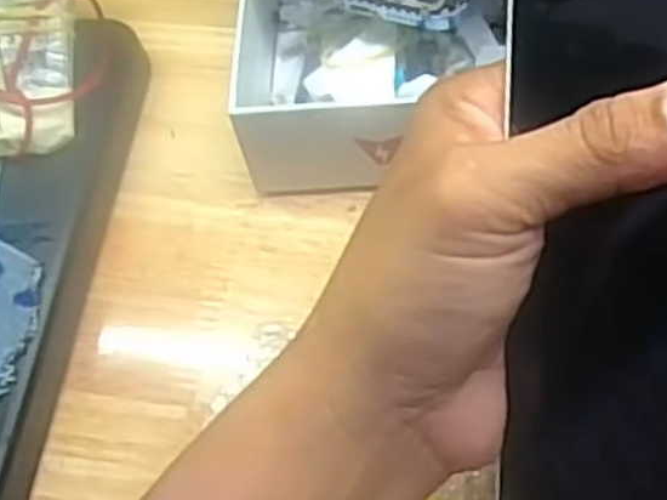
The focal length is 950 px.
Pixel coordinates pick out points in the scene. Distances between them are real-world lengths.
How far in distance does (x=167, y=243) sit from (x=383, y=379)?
168 mm

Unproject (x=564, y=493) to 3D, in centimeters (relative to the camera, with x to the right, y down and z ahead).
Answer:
(5.8, 6.1, 23.2)

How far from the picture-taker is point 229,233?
14.39 inches

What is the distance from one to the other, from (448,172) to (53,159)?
20.7 centimetres

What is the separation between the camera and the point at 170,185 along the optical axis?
14.97 inches

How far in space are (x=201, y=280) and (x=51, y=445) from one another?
7.6 cm

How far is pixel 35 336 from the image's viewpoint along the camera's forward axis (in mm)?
332

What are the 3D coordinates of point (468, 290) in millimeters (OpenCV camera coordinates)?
(30, 9, 206)

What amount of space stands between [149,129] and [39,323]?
0.324ft

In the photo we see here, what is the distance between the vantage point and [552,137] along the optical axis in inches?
7.94

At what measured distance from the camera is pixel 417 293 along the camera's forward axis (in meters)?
0.21

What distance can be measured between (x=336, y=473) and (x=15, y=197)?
19.0 centimetres

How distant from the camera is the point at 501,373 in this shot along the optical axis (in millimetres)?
235

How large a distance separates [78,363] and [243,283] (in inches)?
2.52

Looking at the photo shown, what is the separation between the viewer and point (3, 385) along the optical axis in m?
0.32

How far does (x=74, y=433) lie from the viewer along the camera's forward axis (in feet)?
1.09

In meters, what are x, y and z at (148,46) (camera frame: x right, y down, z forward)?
(-0.076, -0.085, 0.412)

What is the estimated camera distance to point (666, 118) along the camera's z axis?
0.644 feet
